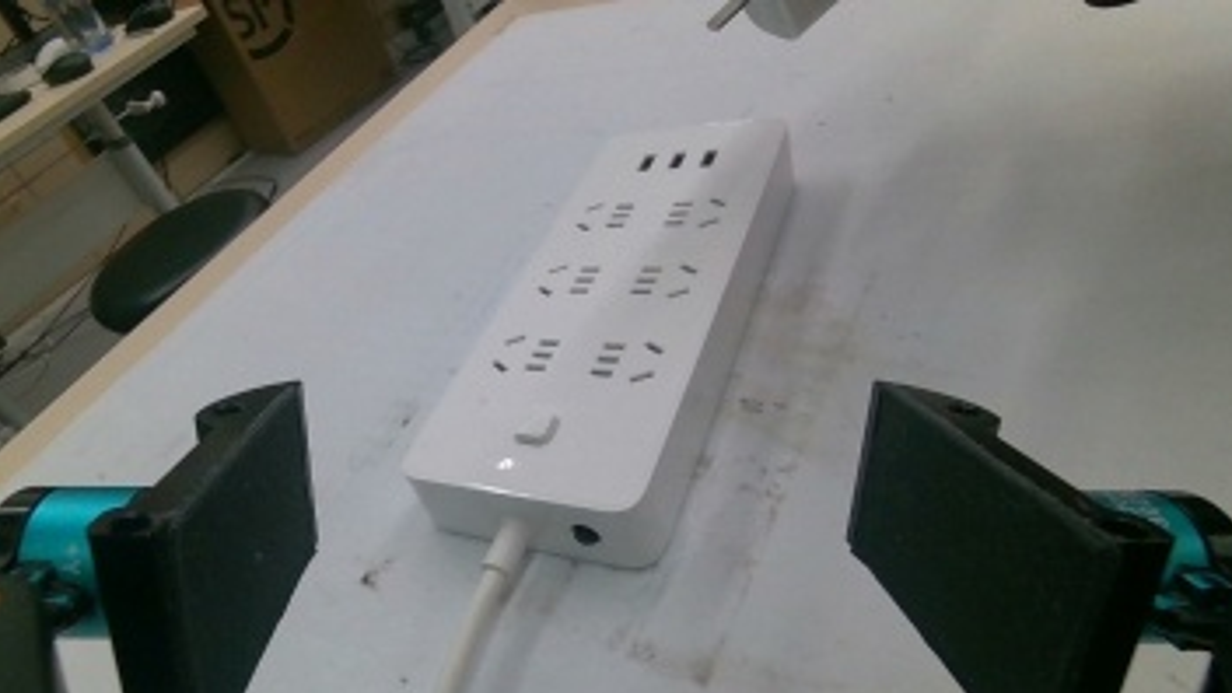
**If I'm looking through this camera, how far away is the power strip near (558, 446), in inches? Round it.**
~9in.

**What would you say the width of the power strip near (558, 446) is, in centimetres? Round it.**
~9cm.

